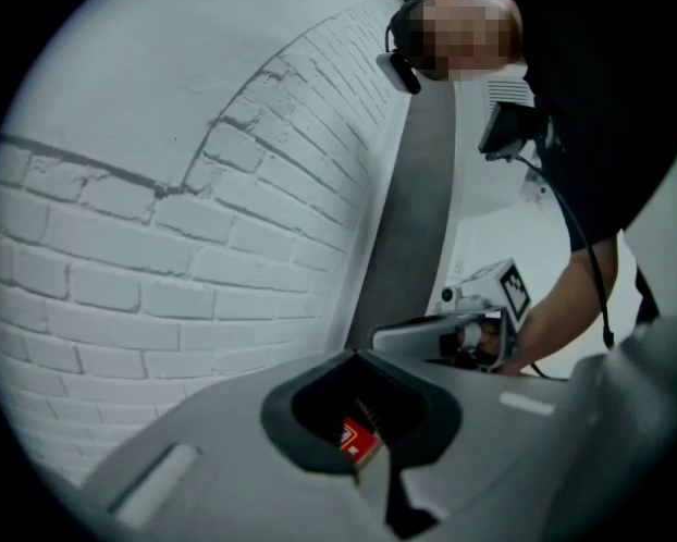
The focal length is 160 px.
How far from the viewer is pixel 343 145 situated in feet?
1.12

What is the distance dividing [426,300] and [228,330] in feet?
1.42

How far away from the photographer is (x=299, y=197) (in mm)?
307

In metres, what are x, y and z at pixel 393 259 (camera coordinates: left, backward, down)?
(-0.151, -0.437, -0.032)

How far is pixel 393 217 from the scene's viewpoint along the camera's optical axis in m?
0.46

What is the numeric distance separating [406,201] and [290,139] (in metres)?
0.34

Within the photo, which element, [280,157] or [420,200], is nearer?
[280,157]

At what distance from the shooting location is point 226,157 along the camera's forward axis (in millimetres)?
191

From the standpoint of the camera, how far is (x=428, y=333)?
0.12m

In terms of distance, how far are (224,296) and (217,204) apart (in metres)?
0.15

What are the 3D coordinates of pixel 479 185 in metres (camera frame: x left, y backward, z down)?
(-1.999, -1.734, -1.225)

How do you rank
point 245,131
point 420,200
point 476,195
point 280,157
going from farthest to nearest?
point 476,195, point 420,200, point 280,157, point 245,131

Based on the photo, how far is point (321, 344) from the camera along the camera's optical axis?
1.530ft

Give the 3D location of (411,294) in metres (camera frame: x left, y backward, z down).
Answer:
(-0.186, -0.393, 0.060)

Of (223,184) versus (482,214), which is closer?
(223,184)

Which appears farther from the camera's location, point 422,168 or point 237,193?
point 422,168

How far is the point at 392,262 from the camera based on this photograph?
17.26 inches

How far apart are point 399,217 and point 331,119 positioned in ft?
1.02

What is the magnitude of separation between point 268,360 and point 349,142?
1.867ft

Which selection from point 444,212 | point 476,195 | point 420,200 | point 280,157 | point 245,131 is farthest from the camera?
point 476,195

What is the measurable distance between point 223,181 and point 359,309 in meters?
0.44

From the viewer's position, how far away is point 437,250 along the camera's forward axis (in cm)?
36.9

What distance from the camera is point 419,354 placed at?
119mm
